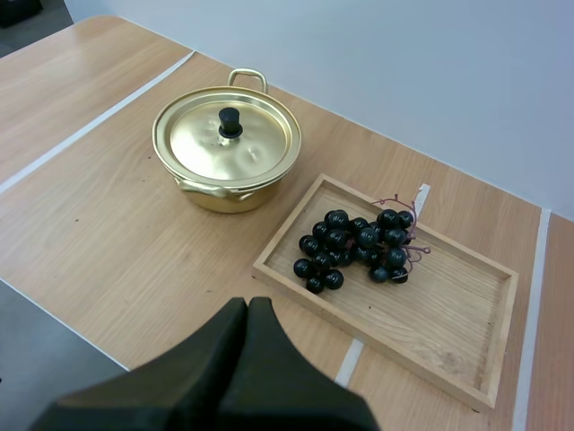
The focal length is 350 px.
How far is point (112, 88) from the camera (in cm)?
53.3
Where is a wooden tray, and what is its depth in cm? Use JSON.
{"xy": [449, 305], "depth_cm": 38.0}
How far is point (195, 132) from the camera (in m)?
0.395
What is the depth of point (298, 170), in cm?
47.9
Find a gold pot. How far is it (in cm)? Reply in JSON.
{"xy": [228, 150], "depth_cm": 38.3}
